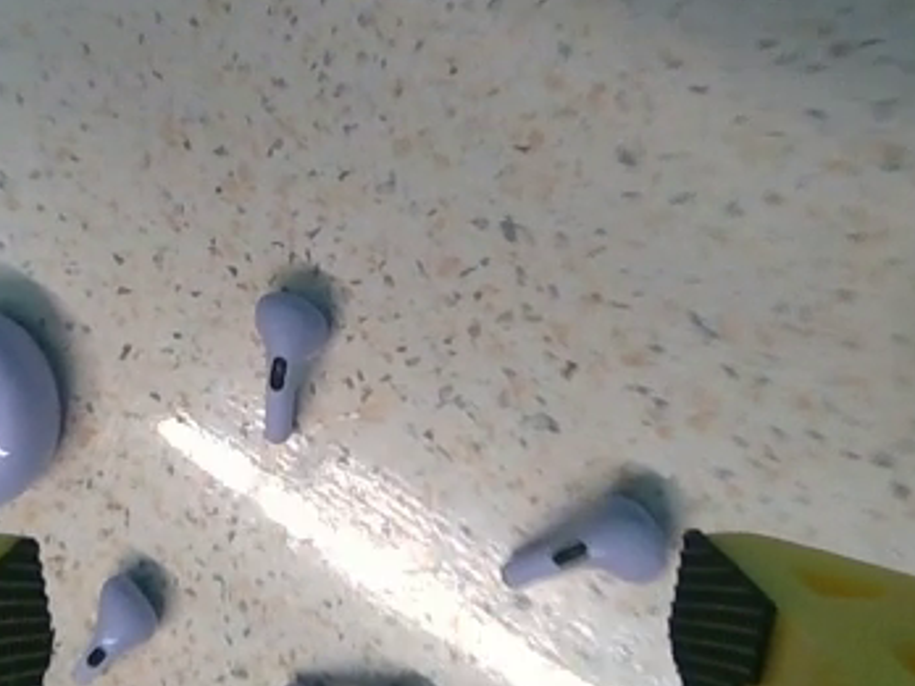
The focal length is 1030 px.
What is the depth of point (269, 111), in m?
0.225
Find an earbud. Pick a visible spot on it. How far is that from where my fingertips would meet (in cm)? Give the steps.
Where the fingertips would meet: at (358, 584), depth ≈ 9.3 cm
Earbud: at (621, 540), depth ≈ 18.5 cm
Forward = object depth - fingertip depth = 18.5 - 9.3 = 9.2 cm
Right of the fingertips ≈ 4.9 cm
Down from the fingertips ≈ 2.6 cm
Total distance = sqrt(forward^2 + right^2 + down^2) = sqrt(9.2^2 + 4.9^2 + 2.6^2) = 10.7 cm
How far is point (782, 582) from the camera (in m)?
0.078
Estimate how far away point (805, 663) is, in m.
0.068
